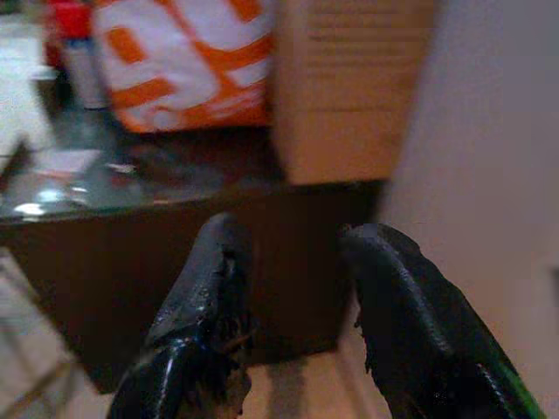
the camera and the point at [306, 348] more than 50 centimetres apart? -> Yes.
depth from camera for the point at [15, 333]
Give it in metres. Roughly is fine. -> Around 0.94 metres.
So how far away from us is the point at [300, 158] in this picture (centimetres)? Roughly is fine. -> Around 47 centimetres.
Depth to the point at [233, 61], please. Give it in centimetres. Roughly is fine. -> Around 55 centimetres.
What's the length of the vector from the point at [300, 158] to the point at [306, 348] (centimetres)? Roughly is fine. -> Around 52 centimetres.
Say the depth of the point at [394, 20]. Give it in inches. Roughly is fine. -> Around 15 inches.
